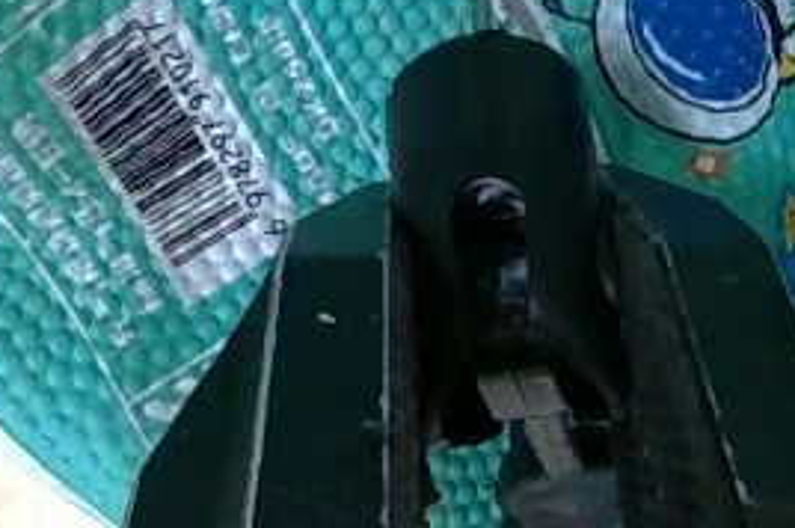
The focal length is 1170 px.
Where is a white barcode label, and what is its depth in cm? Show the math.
Pixel: (140, 96)
Edge pixels: (99, 30), (248, 269)
Apparent size = √((248 - 99)² + (269 - 30)²) = 282 px
Physical size ≈ 2.7 cm
Distance from the camera = focal length · physical size / apparent size = 1170 · 2.7 / 282 = 11.2 cm
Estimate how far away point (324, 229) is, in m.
0.086
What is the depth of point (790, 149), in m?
0.105
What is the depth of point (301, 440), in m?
0.065
